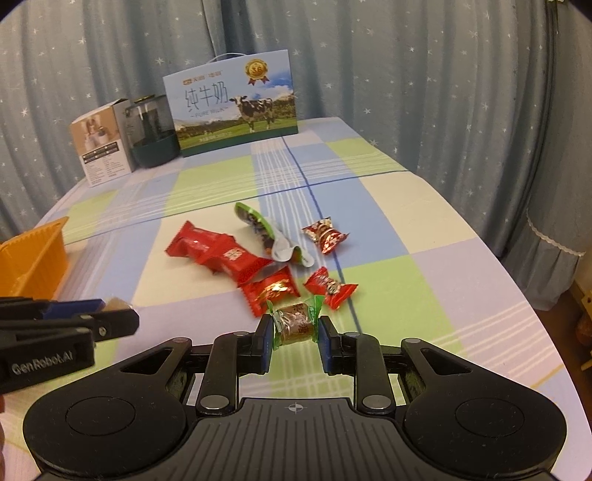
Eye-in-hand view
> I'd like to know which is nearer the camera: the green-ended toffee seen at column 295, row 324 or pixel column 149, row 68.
The green-ended toffee seen at column 295, row 324 is nearer the lens.
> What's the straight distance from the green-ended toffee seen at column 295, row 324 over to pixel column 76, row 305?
Just about 155 millimetres.
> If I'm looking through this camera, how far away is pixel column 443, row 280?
Somewhere near 236 millimetres.
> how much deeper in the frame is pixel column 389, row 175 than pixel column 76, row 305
244 millimetres more distance.
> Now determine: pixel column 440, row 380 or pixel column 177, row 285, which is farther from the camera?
My answer is pixel column 177, row 285.
